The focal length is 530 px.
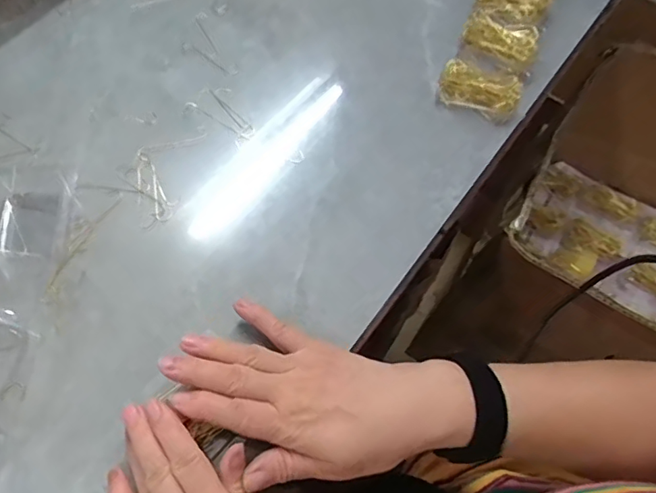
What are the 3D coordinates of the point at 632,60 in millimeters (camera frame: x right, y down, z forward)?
(358, -220, 662)

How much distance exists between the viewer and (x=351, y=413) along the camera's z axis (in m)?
0.327

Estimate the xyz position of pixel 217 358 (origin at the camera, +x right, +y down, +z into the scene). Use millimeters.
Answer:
(-73, 75, 343)

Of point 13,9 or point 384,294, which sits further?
point 13,9

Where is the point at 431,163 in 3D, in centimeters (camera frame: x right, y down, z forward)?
(9.1, -7.4, 48.1)

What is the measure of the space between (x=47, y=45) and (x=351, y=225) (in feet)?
1.186

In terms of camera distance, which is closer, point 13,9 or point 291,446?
point 291,446

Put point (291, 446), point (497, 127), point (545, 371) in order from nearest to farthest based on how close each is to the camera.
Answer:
point (291, 446), point (545, 371), point (497, 127)

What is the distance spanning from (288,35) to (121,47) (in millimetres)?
173

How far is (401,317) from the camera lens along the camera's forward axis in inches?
27.04

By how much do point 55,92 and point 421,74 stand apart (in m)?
0.355

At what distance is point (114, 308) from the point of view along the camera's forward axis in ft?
1.268

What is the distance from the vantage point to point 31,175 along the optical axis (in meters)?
0.423

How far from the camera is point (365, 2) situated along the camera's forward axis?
0.579 meters

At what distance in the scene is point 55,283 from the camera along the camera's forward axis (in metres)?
0.391

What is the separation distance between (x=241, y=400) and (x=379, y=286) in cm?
14.5

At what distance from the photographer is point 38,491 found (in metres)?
0.326

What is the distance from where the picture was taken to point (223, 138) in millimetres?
473

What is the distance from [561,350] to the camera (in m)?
0.663

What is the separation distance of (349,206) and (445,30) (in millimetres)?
241

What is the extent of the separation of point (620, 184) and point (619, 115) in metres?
0.137

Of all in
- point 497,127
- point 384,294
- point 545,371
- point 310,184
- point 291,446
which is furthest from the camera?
point 497,127

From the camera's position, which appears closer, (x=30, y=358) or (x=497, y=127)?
(x=30, y=358)
